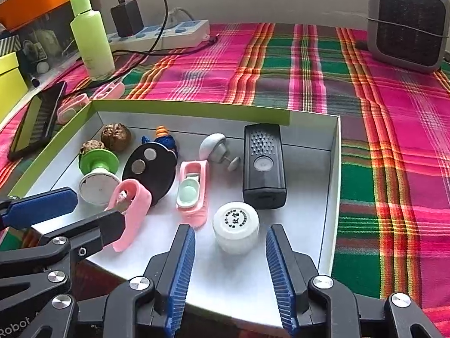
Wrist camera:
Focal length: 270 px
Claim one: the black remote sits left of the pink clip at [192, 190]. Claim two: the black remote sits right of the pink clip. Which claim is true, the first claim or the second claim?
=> the second claim
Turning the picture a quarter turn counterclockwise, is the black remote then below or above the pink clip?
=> above
